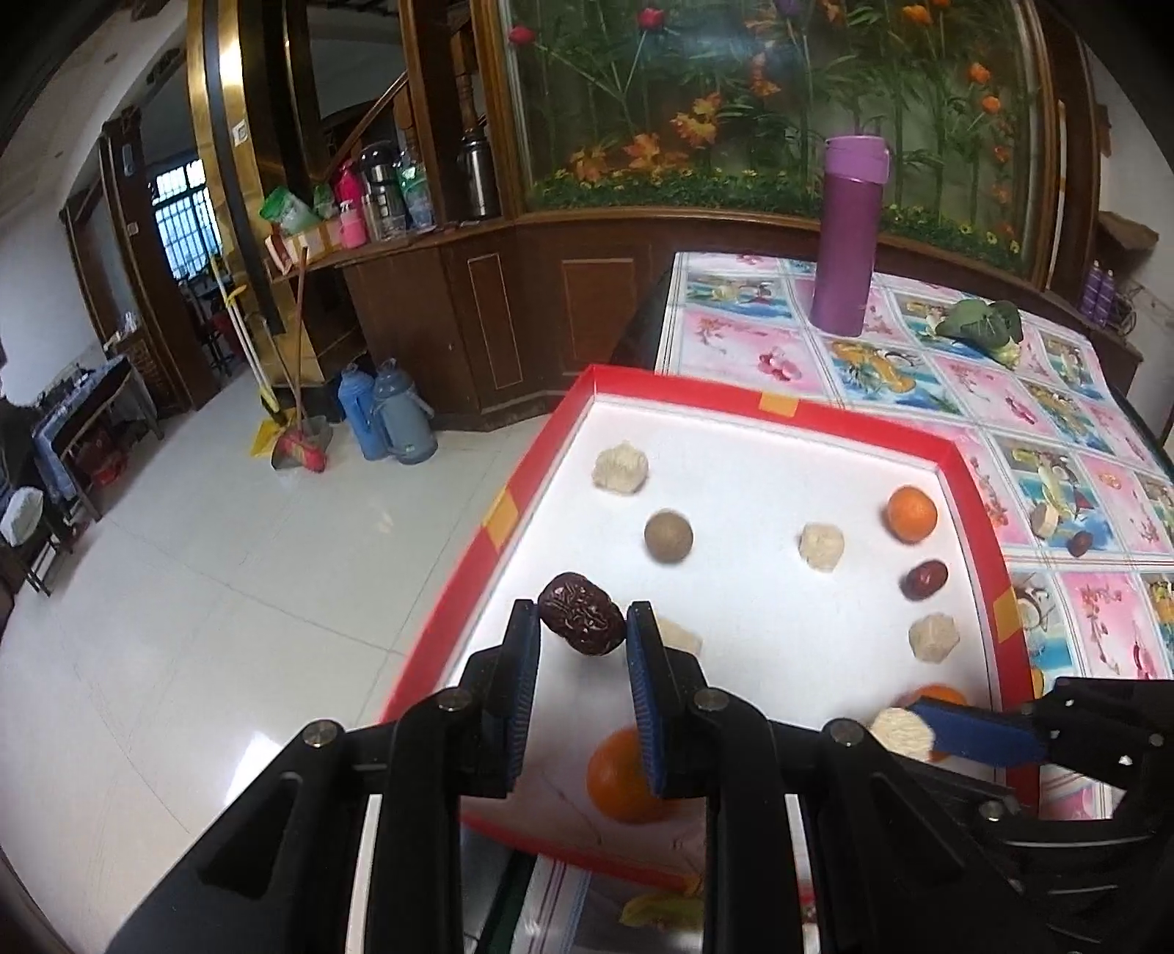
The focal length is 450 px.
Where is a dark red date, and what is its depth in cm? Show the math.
Location: (581, 613)
Endpoints: (547, 585), (619, 645)
Apparent size = √((619 − 547)² + (645 − 585)²) = 94 px
Real size ≈ 2.5 cm
Depth = focal length × real size ÷ apparent size = 450 × 2.5 ÷ 94 = 12.0 cm
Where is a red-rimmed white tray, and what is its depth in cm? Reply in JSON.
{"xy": [770, 424], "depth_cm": 27.2}
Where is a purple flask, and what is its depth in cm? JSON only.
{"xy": [848, 233], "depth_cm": 32.9}
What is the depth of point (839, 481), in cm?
24.0
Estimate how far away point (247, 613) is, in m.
1.125
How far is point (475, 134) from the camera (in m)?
1.088
